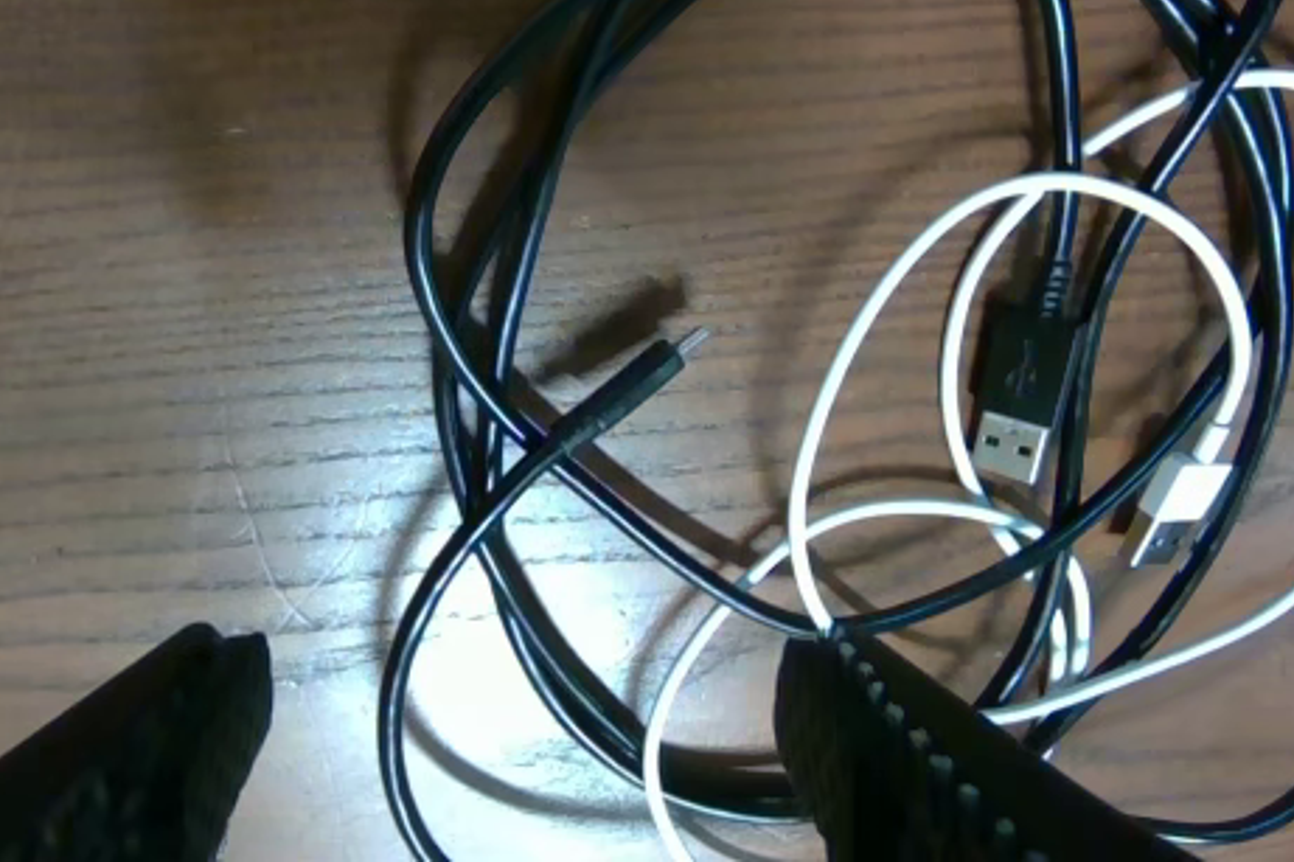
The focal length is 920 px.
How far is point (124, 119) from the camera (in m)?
0.143
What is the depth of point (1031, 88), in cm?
16.5
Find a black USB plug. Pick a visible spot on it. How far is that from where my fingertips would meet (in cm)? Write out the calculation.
Where the fingertips would meet: at (520, 681), depth ≈ 9.5 cm
Black USB plug: at (1031, 341), depth ≈ 17.3 cm
Ahead = object depth - fingertip depth = 17.3 - 9.5 = 7.8 cm
Right of the fingertips ≈ 9.7 cm
Down from the fingertips ≈ -3.7 cm
Distance = √(ahead² + right² + down²) = √(7.8² + 9.7² + (-3.7)²) = 13.0 cm
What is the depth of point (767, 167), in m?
0.161
